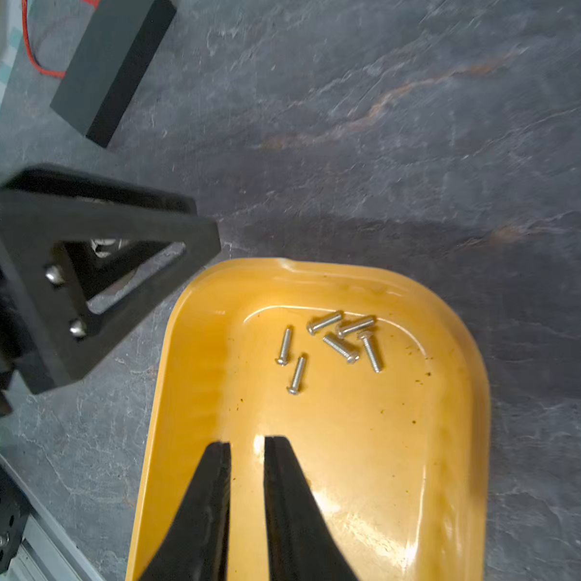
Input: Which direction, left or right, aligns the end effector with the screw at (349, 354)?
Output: Right
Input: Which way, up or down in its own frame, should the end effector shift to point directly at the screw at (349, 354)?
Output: Down
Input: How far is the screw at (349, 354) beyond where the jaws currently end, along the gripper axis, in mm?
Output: 105 mm
